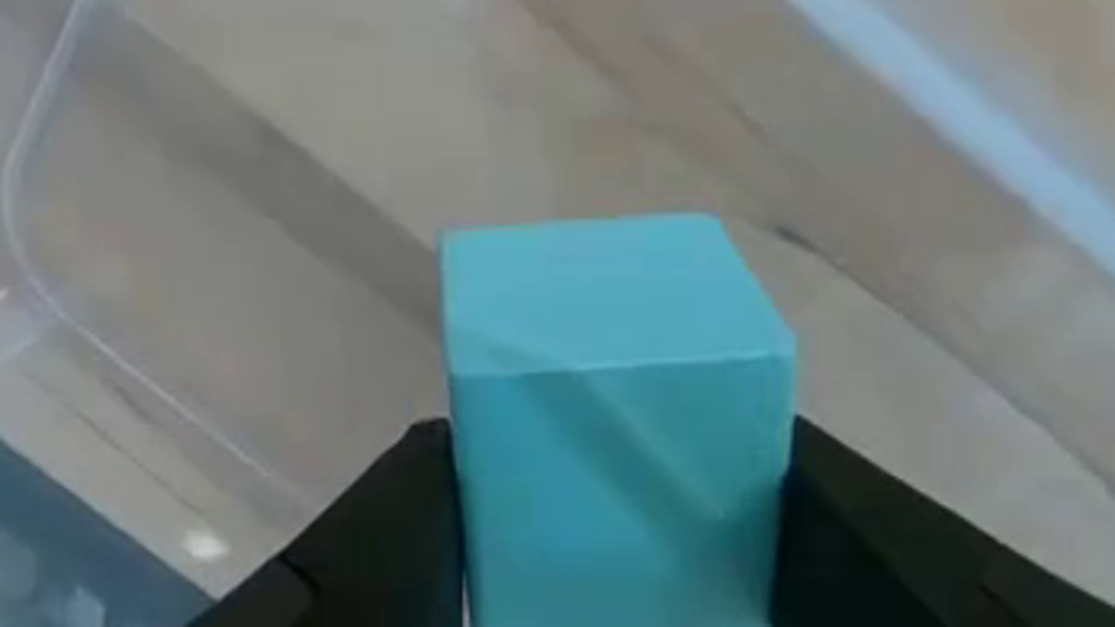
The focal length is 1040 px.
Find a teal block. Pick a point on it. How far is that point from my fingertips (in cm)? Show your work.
Where the fingertips would meet: pixel (611, 462), depth: about 10.9 cm
Teal block: pixel (621, 342), depth: about 8.9 cm
Ahead = object depth - fingertip depth = 8.9 - 10.9 = -2.0 cm
Right of the fingertips: about -0.1 cm
Down from the fingertips: about -1.4 cm
Total distance = sqrt(ahead^2 + right^2 + down^2) = sqrt((-2.0)^2 + (-0.1)^2 + (-1.4)^2) = 2.4 cm
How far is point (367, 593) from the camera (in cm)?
6.9
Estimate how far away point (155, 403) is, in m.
0.181
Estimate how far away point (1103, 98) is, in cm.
11.4
